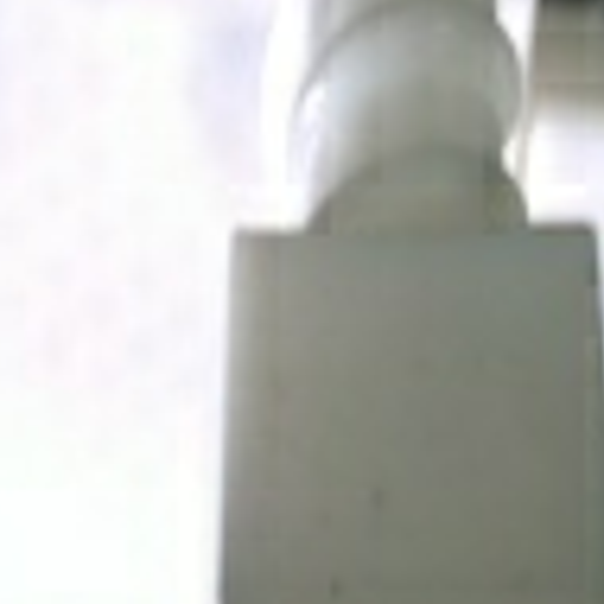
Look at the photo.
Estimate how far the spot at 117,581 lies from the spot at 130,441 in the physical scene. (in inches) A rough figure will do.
1 inch.
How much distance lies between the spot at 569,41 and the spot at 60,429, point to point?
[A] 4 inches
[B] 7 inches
A
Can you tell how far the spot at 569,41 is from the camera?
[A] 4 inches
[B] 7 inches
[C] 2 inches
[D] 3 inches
B
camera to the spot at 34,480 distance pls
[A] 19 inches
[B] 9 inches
B
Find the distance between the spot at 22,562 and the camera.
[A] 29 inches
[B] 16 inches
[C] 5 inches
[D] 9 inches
D
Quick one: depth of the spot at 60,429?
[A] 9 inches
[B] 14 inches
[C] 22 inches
A
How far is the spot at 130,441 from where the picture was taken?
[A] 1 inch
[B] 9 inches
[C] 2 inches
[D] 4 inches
B
